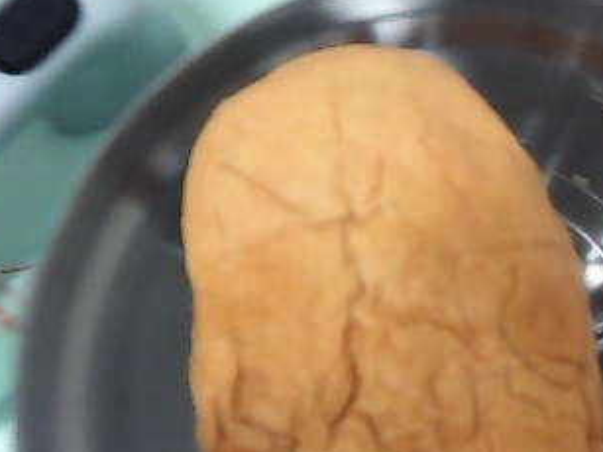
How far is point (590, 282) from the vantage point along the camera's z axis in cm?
19.4

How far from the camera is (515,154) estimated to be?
0.111 m

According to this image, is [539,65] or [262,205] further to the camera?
[539,65]

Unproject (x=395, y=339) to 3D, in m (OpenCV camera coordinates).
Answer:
(0.010, 0.012, 0.095)

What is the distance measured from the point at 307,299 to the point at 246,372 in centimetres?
1.1

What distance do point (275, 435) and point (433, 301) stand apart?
0.023 metres

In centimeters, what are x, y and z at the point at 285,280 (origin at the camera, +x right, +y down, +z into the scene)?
(-0.2, 0.6, 9.9)

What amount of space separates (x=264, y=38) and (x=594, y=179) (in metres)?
0.073

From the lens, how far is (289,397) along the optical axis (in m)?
0.096

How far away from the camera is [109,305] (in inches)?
6.83

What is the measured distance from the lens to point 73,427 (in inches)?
6.47

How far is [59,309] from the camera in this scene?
164 mm

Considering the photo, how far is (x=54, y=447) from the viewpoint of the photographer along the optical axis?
6.28 inches

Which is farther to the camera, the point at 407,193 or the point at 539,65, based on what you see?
the point at 539,65

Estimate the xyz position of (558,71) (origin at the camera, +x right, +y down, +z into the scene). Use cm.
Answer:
(5.0, -3.0, 17.3)

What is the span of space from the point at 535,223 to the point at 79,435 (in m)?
0.099

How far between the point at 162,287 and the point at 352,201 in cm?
9.1

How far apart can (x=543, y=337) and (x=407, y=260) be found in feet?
0.059

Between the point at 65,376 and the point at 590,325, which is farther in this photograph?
the point at 65,376

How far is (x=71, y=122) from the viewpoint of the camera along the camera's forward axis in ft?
0.711

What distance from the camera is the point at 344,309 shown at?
9.6 cm
